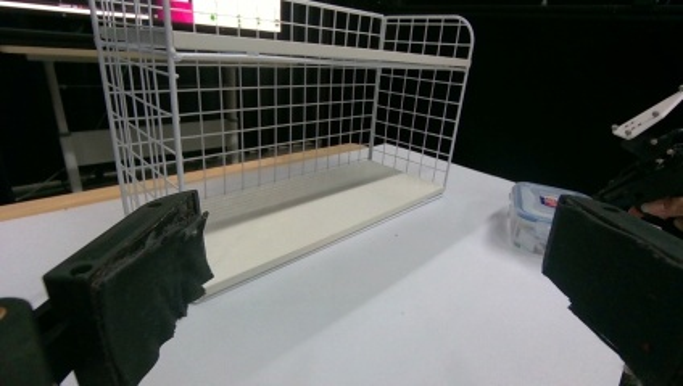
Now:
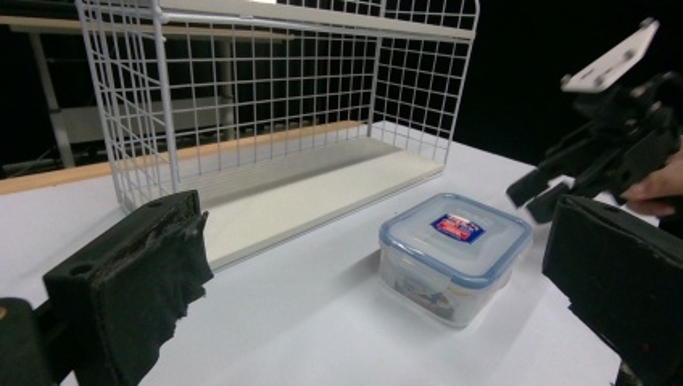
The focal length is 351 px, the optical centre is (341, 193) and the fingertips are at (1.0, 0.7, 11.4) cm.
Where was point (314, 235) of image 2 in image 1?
[318, 256]
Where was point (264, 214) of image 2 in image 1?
[268, 236]
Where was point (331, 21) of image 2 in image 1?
[332, 55]
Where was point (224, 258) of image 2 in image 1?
[229, 279]
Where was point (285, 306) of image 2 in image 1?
[291, 325]
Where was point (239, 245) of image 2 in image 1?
[242, 267]
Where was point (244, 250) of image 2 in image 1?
[247, 272]
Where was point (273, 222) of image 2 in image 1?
[276, 244]
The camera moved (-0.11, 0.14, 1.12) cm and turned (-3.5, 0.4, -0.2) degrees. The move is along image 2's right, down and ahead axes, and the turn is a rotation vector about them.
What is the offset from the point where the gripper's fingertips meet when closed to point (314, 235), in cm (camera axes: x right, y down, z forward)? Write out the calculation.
In image 1: (318, 256)
Lens distortion: small
With the camera's turn undone = (318, 256) rotated by (3.5, -0.4, 0.2) degrees = (316, 234)
Shift in x = 316 − 314 = 2 px, too small to triangulate
Estimated depth ≈ 35.0 cm
Right of the camera = (x − centre x) × depth ÷ focal length = (314 − 341) × 35.0 ÷ 351 = -2.7 cm
Down from the camera = (y − centre y) × depth ÷ focal length = (235 − 193) × 35.0 ÷ 351 = 4.2 cm
From the fingertips = (right, down, depth) − fingertips = (-2.7, 4.2, 35.0) − (1.0, 0.7, 11.4) = (-3.7, 3.5, 23.6) cm
Between the fingers? no
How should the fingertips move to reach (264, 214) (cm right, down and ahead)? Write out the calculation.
In image 1: (268, 236)
Lens distortion: small
With the camera's turn undone = (268, 236) rotated by (3.5, -0.4, 0.2) degrees = (266, 214)
Shift in x = 266 − 264 = 2 px, too small to triangulate
Estimated depth ≈ 35.1 cm
Right of the camera = (x − centre x) × depth ÷ focal length = (264 − 341) × 35.1 ÷ 351 = -7.7 cm
Down from the camera = (y − centre y) × depth ÷ focal length = (214 − 193) × 35.1 ÷ 351 = 2.1 cm
From the fingertips = (right, down, depth) − fingertips = (-7.7, 2.1, 35.1) − (1.0, 0.7, 11.4) = (-8.7, 1.4, 23.7) cm
Between the fingers? no
